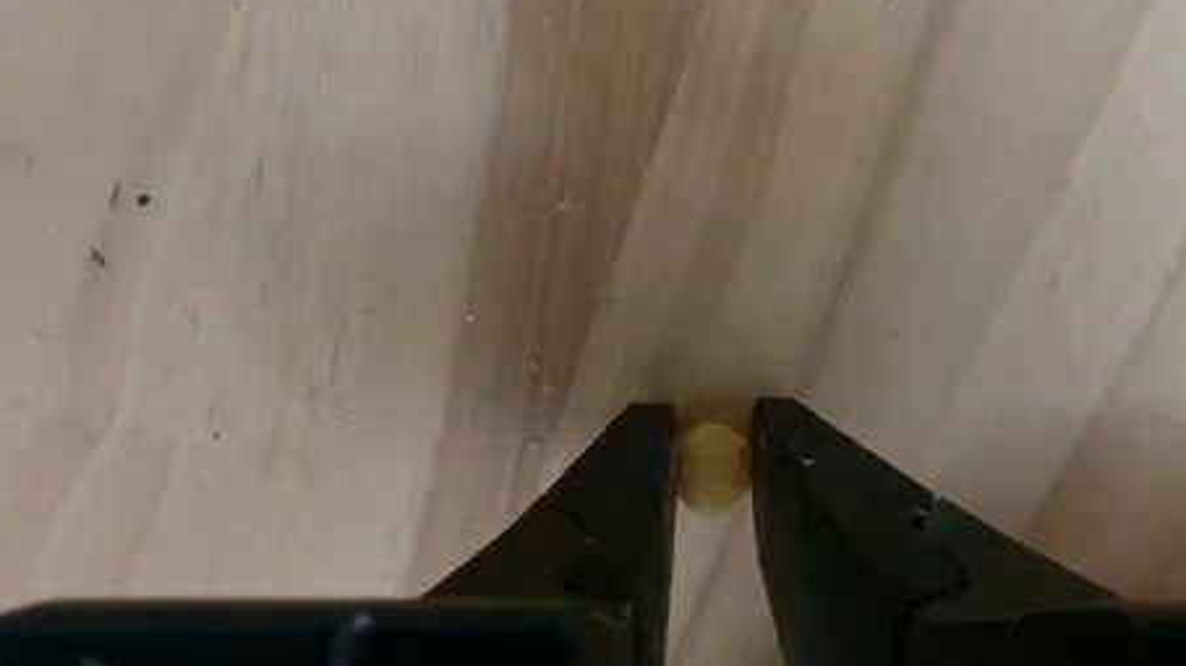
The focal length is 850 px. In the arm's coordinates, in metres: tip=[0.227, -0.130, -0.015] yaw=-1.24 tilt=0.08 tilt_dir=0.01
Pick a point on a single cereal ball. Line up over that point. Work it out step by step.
Single cereal ball: pixel (711, 466)
Going straight down, the gripper lands at: (720, 420)
Offset right in the image ≈ -0.002 m
Offset up in the image ≈ -0.003 m
Image right, in the arm's axes = (cos(yaw), sin(yaw)) = (cos(-1.24), sin(-1.24)) = (0.325, -0.946)
Image up, in the arm's axes = (-sin(yaw), cos(yaw)) = (0.946, 0.325)
Move = offset right × image right + offset up × image up = -0.002 × (0.325, -0.946) + (-0.003) × (0.946, 0.325) = (-0.003, 0.001) m
Target = tip + move = (0.227, -0.130) + (-0.003, 0.001) = (0.224, -0.129) m
Length of the move = √((-0.003)² + 0.001²) = 0.003 m
Lined up before moving (within 0.02 m)? 0.003 < 0.02, so yes
